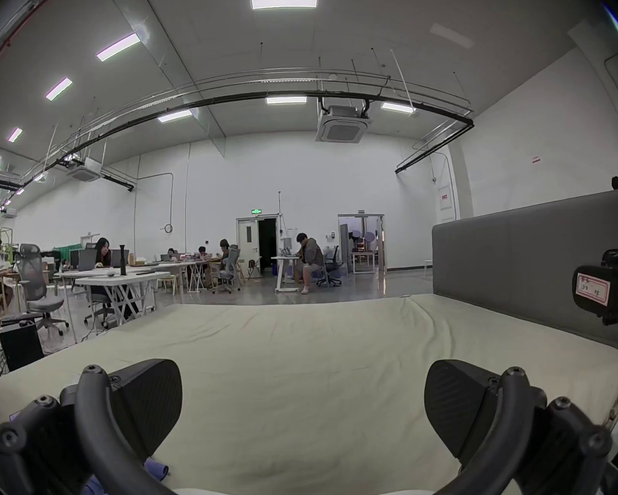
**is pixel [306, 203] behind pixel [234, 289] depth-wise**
yes

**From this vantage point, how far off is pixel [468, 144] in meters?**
Close to 5.95 meters.

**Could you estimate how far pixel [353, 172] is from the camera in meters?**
Maybe 7.38 meters.

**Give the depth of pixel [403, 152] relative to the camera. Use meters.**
Around 7.48 meters.

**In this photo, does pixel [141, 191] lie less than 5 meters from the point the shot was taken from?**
no

